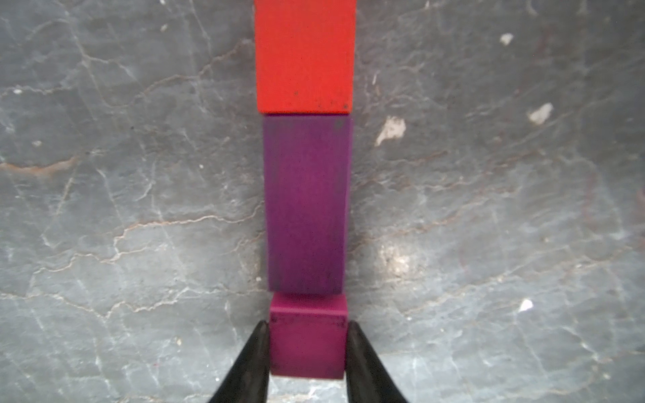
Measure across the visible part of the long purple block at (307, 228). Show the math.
Actual size ≈ 5.7 cm
Opposite edges: (307, 115), (307, 293)
Size in pixels = 293 - 115 = 178 px
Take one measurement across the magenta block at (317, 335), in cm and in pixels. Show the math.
Actual size ≈ 2.8 cm
Opposite edges: (269, 334), (346, 337)
Size in pixels = √((346 - 269)² + (337 - 334)²) = 77 px
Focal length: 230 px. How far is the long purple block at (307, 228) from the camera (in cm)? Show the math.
Depth = focal length × actual size / size in pixels = 230 × 5.7 / 178 = 7.4 cm
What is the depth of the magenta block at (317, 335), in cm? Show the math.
Depth = focal length × actual size / size in pixels = 230 × 2.8 / 77 = 8.4 cm
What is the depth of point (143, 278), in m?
0.102
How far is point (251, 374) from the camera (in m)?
0.070
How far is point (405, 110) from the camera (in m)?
0.082
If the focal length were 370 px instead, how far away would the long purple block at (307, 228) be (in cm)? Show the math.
Depth = focal length × actual size / size in pixels = 370 × 5.7 / 178 = 11.8 cm
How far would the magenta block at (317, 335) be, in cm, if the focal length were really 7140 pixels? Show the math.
Depth = focal length × actual size / size in pixels = 7140 × 2.8 / 77 = 259.6 cm
